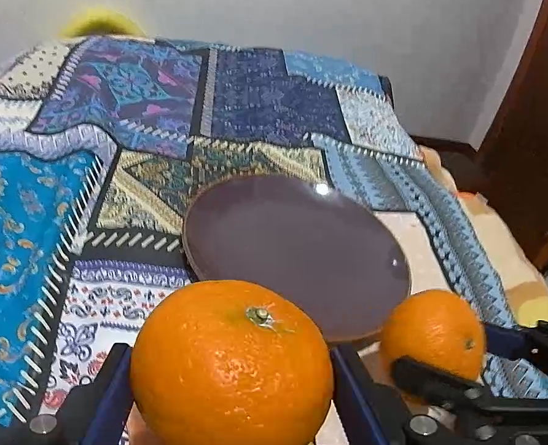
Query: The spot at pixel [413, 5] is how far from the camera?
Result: 1.403 meters
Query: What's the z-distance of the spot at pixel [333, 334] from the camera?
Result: 0.246 meters
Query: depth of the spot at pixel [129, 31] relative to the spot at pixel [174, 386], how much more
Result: 1.021 meters
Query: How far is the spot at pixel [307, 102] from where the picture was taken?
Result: 0.544 meters
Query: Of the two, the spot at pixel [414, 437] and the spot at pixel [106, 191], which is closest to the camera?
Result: the spot at pixel [414, 437]
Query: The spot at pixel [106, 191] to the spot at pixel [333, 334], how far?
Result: 0.232 meters
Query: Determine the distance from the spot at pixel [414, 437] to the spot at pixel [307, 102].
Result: 0.525 meters
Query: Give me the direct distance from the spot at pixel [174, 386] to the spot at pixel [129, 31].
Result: 1.322 meters
